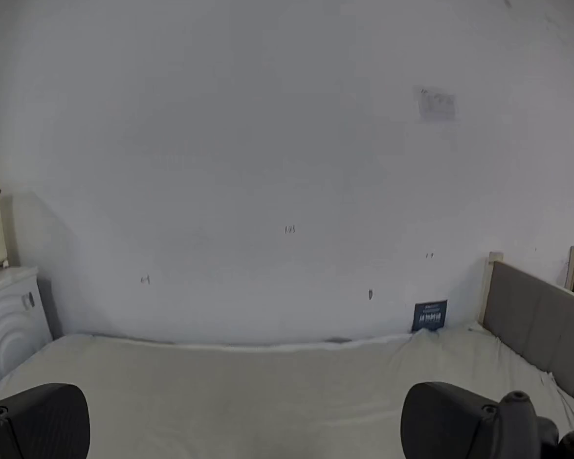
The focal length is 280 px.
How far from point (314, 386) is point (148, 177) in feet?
3.393

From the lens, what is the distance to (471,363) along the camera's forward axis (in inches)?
31.82

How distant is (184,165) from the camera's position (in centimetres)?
107.0

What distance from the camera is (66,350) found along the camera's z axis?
849mm

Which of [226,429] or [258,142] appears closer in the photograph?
[226,429]

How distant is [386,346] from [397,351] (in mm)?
57

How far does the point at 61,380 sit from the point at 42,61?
1.653 m

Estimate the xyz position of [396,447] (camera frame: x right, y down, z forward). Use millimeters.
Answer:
(296, 526, 521)

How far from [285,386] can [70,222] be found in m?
1.232

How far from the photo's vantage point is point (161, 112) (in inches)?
40.83

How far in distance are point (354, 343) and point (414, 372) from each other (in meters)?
0.291

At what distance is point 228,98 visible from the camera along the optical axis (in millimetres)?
1039

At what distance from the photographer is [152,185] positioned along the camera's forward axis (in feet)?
3.528

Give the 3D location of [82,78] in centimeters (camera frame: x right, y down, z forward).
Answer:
(-97.1, -78.3, 99.4)

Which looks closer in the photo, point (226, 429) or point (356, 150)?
point (226, 429)

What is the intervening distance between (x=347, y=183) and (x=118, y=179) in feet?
3.234

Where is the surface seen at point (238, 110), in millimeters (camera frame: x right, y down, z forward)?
(-183, -481, 1047)

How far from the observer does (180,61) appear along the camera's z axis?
3.308 ft

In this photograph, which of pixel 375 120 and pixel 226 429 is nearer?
pixel 226 429

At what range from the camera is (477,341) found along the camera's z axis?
37.19 inches

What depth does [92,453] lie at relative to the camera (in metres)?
0.415
